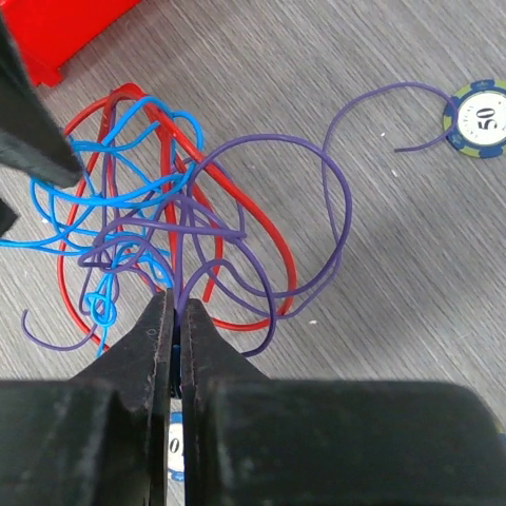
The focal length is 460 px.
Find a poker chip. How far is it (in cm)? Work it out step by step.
Pixel: (494, 115)
Edge pixels: (470, 85), (503, 152)
Size in pixels = sqrt((503 - 470)^2 + (152 - 85)^2) = 75 px
Actual size: about 3.8 cm
Distance from the camera = focal length * actual size / size in pixels = 460 * 3.8 / 75 = 23.3 cm
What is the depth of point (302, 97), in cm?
25.5
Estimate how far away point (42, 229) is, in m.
0.29
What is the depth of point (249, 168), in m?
0.26
